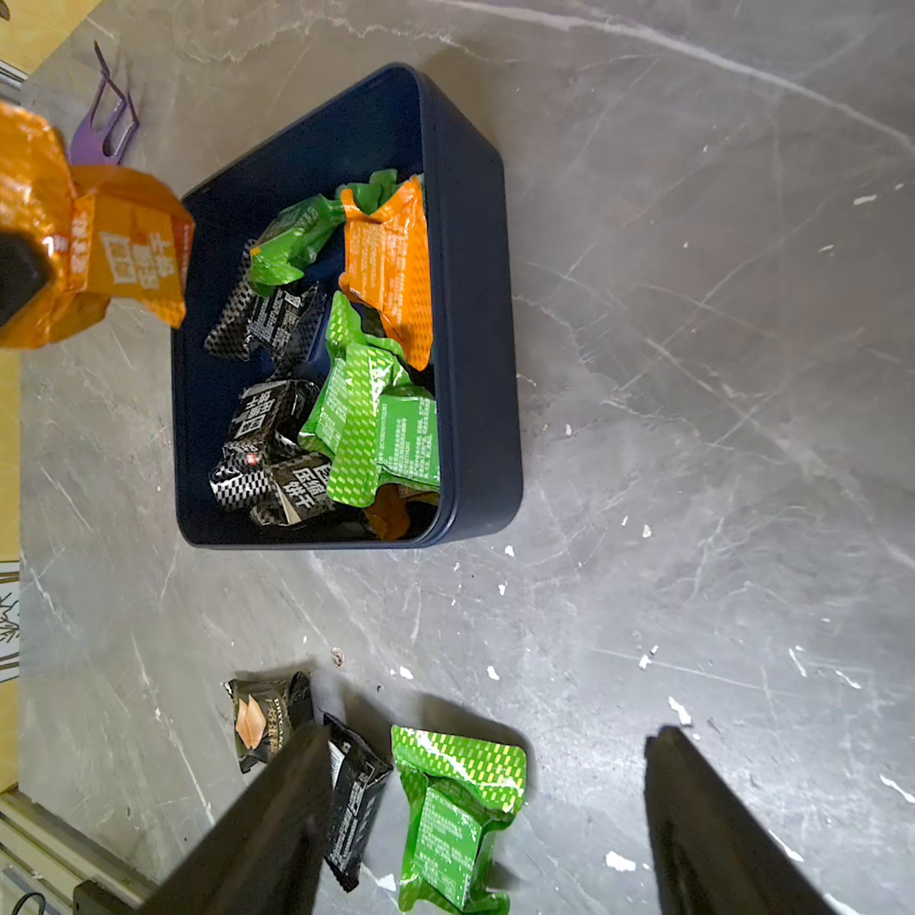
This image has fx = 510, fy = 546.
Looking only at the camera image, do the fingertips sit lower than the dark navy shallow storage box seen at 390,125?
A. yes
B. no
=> A
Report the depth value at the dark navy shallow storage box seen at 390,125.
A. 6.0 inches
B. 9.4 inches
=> B
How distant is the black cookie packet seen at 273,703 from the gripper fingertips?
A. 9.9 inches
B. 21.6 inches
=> A
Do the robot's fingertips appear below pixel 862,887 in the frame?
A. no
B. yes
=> A
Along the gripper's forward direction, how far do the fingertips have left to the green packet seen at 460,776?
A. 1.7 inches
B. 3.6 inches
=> B
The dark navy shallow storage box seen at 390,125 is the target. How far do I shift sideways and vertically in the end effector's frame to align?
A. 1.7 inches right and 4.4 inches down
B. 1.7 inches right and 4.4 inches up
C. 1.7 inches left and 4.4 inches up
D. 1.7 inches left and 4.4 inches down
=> C
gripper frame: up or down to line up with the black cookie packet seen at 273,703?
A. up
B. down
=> B
